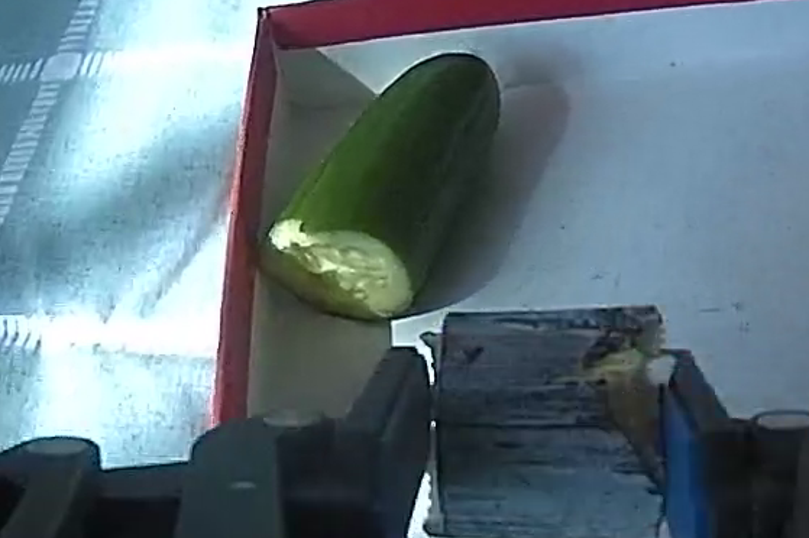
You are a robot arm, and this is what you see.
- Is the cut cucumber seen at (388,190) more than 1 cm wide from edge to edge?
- Yep
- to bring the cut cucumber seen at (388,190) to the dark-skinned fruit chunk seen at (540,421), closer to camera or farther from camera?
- Closer
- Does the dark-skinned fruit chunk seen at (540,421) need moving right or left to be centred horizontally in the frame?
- Left
